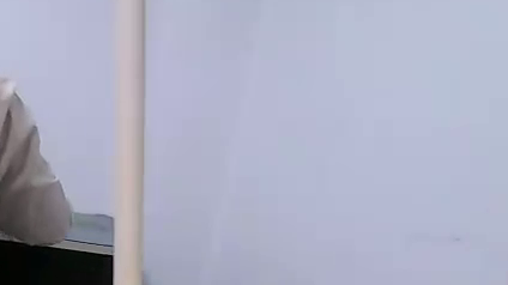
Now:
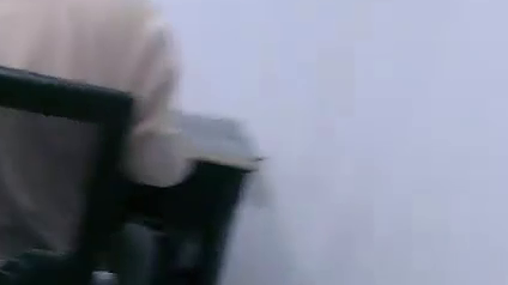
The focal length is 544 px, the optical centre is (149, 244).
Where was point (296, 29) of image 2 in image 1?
[153, 133]
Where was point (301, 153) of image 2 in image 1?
[170, 244]
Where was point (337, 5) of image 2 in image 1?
[186, 112]
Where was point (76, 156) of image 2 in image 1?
out of view
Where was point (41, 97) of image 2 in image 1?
out of view
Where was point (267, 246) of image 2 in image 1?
out of view
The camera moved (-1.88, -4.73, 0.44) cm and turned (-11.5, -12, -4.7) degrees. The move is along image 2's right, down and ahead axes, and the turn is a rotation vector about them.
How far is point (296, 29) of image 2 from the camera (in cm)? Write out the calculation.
Same point in image 1: (153, 133)
Lens distortion: small
Corrected for the turn = (153, 133) rotated by (11.5, 12, 4.7) degrees = (288, 13)
Shift in y = 13 - 29 = -16 px
Pixels from centre = 13 - 244 = -231 px
Depth = (focal length * move down - pixels from centre * move ahead) / shift = (544 * (-4.73) - (-231) * 0.44) / (-16) = (-2573.12 - (-101.64)) / (-16) = -2471.48 / (-16) = 154.5 cm
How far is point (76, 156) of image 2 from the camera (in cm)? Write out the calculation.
Same point in image 1: out of view, so can't triangulate
Depth ~ 58.3 cm
